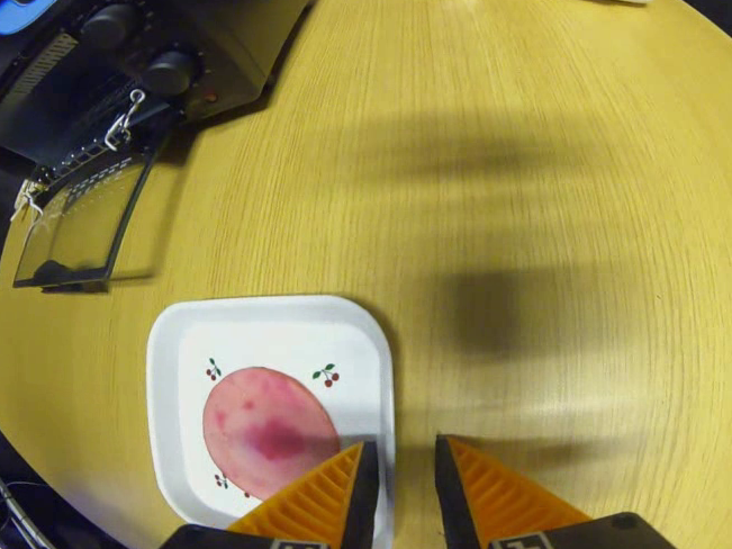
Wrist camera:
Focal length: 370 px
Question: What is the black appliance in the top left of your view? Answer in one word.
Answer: Oven

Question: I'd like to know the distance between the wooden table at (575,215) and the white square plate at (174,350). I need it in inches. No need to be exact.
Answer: They're about 10 inches apart.

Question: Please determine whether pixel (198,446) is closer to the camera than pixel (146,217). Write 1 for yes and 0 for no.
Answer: 1

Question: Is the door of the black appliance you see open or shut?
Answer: The appliance's door is open.

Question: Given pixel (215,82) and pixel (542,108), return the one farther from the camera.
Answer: The farther one is pixel (215,82).

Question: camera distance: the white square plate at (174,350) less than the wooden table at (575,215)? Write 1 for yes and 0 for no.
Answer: 0

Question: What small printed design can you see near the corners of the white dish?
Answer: Red cherries with green leaves

